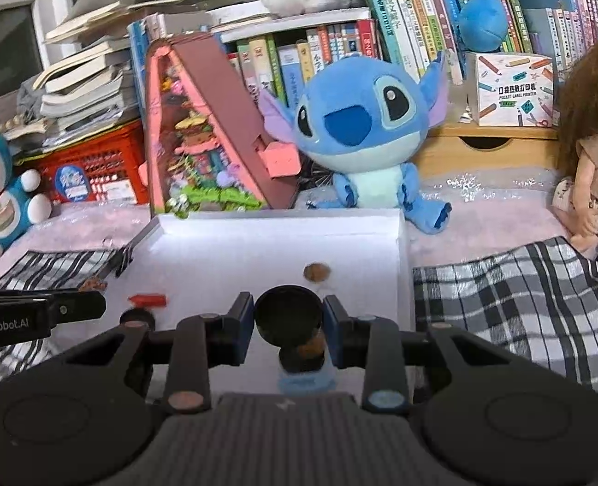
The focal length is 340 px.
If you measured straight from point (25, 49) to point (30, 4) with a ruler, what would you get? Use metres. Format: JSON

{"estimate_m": 0.129}

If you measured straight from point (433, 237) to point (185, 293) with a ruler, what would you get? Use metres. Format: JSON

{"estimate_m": 0.265}

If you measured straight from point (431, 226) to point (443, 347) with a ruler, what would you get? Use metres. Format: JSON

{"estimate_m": 0.292}

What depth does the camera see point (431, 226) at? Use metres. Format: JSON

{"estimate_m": 0.345}

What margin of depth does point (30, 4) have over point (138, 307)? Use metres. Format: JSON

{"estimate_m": 0.201}

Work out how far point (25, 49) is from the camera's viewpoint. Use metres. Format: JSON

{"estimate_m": 0.539}

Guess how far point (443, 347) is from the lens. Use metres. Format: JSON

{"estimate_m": 0.076}

